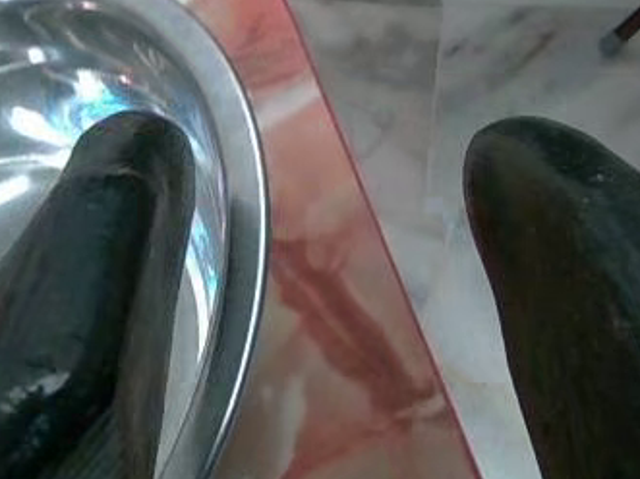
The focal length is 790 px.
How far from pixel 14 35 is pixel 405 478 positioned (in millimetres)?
115

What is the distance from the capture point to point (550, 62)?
1.01 meters

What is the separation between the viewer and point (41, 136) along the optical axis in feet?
0.56

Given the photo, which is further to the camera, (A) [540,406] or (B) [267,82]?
(B) [267,82]

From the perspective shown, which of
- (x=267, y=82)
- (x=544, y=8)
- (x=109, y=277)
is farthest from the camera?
(x=544, y=8)

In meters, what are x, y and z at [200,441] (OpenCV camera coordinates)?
(-0.015, 0.024, 0.097)

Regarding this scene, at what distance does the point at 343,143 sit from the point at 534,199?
0.09 meters

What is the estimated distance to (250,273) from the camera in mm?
109

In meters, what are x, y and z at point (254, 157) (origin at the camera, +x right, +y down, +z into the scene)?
(-0.010, -0.012, 0.117)

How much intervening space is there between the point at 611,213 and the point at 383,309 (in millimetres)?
78

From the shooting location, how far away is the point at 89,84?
0.16 meters

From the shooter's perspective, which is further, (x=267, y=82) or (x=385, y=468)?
(x=267, y=82)

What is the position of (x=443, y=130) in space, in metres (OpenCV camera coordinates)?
(0.158, -0.143, 1.028)

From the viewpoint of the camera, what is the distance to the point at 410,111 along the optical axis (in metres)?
1.06

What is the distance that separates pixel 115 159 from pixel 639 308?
0.161 feet

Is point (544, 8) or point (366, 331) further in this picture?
point (544, 8)

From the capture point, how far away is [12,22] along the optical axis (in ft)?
0.51

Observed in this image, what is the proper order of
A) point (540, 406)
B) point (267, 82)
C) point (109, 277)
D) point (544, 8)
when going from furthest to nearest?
1. point (544, 8)
2. point (267, 82)
3. point (540, 406)
4. point (109, 277)

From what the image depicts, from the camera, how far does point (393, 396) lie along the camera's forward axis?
139 mm

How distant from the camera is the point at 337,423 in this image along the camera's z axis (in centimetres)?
13.9

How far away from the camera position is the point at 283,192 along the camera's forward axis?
0.544ft

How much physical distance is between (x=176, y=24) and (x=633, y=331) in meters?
0.10

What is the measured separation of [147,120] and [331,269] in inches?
2.69
